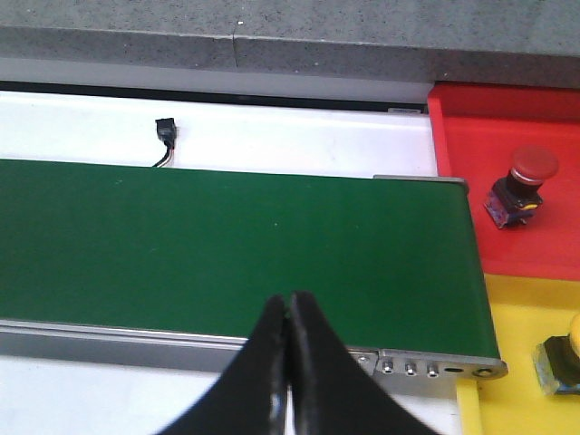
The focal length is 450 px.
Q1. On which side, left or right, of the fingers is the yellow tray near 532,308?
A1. right

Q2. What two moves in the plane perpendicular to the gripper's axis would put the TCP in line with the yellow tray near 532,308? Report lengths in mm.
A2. 199 mm to the right, then 140 mm down

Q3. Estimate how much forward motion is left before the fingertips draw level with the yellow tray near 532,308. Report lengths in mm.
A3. 225 mm

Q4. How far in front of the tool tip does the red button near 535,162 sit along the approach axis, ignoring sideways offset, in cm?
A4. 26.8 cm

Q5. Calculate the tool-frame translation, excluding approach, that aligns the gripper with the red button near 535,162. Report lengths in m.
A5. 0.201 m to the right, then 0.026 m down

